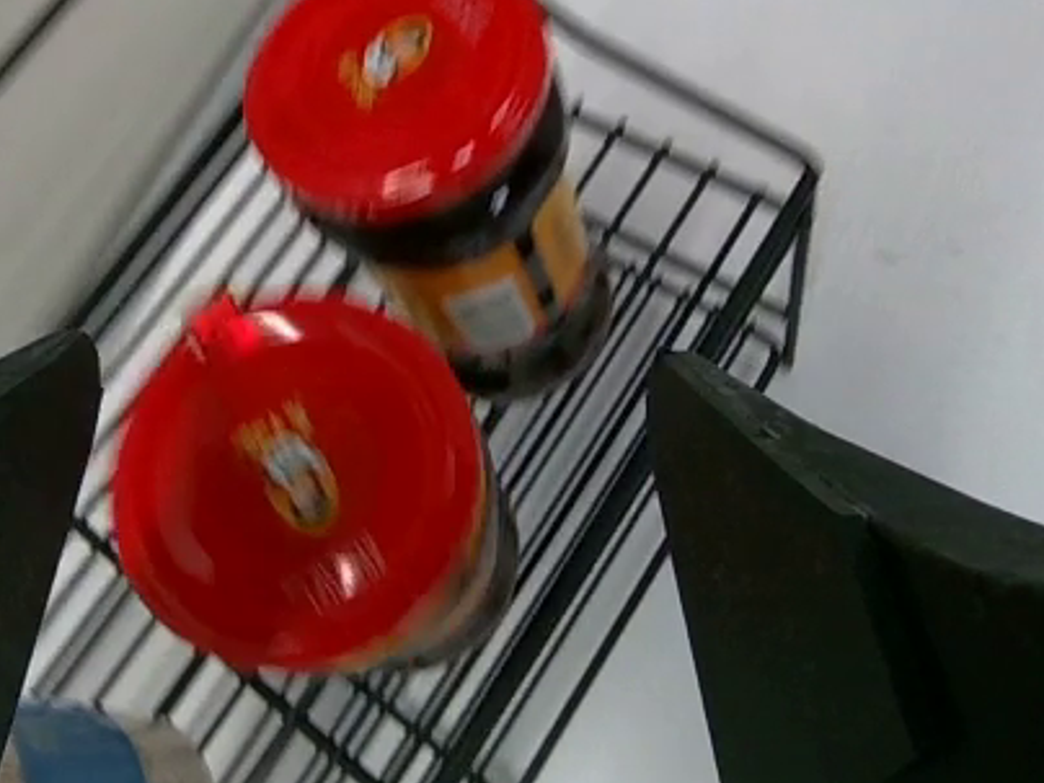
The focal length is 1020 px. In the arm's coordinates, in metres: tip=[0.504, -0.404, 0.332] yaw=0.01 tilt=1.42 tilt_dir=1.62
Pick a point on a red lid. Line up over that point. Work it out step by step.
Red lid: at (399, 81)
Spot straight below the gripper: (429, 446)
Offset right in the picture ≈ -0.003 m
Offset up in the picture ≈ 0.074 m
Picture right, in the arm's axes = (cos(yaw), sin(yaw)) = (cos(0.01), sin(0.01)) = (1.000, 0.010)
Picture up, in the arm's axes = (-sin(yaw), cos(yaw)) = (-0.010, 1.000)
Move = offset right · picture right + offset up · picture up = -0.003 · (1.000, 0.010) + 0.074 · (-0.010, 1.000) = (-0.004, 0.074) m
Goal = tip + move = (0.504, -0.404) + (-0.004, 0.074) = (0.500, -0.330) m
Distance to move = √((-0.004)² + 0.074²) = 0.074 m
Lined up before moving (within 0.02 m)? 0.074 ≥ 0.02, so no
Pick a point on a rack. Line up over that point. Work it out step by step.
Rack: at (675, 228)
Spot straight below the gripper: (429, 446)
Offset right in the picture ≈ 0.051 m
Offset up in the picture ≈ 0.185 m
Picture right, in the arm's axes = (cos(yaw), sin(yaw)) = (cos(0.01), sin(0.01)) = (1.000, 0.010)
Picture up, in the arm's axes = (-sin(yaw), cos(yaw)) = (-0.010, 1.000)
Move = offset right · picture right + offset up · picture up = 0.051 · (1.000, 0.010) + 0.185 · (-0.010, 1.000) = (0.049, 0.186) m
Goal = tip + move = (0.504, -0.404) + (0.049, 0.186) = (0.553, -0.218) m
Distance to move = √(0.049² + 0.186²) = 0.192 m
Lined up before moving (within 0.02 m)? 0.192 ≥ 0.02, so no
